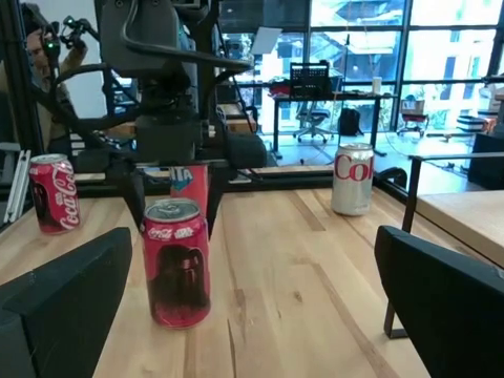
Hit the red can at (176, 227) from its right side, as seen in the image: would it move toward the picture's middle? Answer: no
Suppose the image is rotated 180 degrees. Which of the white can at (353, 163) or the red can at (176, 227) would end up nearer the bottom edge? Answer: the white can
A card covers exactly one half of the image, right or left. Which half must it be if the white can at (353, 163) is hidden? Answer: right
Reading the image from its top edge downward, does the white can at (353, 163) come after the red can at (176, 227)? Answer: no
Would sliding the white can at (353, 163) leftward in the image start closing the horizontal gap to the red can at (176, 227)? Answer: yes
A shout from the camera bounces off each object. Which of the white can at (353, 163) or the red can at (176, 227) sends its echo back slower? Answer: the white can
